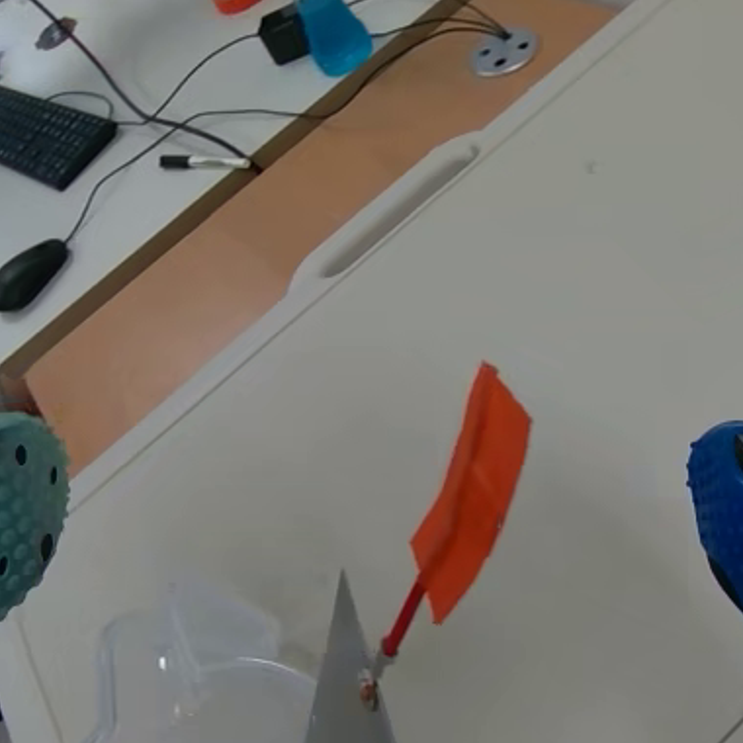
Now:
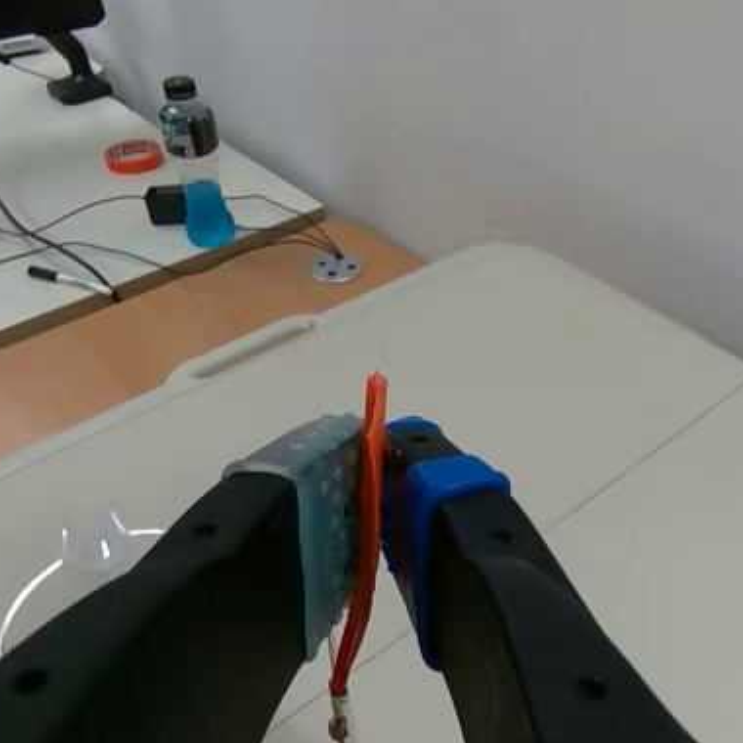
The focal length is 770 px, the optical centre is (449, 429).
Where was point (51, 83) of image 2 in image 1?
out of view
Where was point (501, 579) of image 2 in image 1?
on the gripper
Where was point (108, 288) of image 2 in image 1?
[244, 159]
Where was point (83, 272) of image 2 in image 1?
[214, 148]
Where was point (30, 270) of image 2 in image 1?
[162, 162]
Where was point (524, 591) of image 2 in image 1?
on the gripper
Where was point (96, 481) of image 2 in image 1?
[214, 471]
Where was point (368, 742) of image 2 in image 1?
out of view
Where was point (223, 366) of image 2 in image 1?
[361, 246]
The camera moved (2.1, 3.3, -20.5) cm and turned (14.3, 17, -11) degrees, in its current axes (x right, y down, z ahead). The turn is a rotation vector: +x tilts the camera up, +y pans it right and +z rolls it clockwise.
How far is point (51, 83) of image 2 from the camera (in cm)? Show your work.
In image 1: out of view, so can't triangulate
Depth by eye ≈ 146.6 cm
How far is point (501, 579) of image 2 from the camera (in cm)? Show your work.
In image 1: it moves with the camera, so can't triangulate
Depth by eye ≈ 8.1 cm
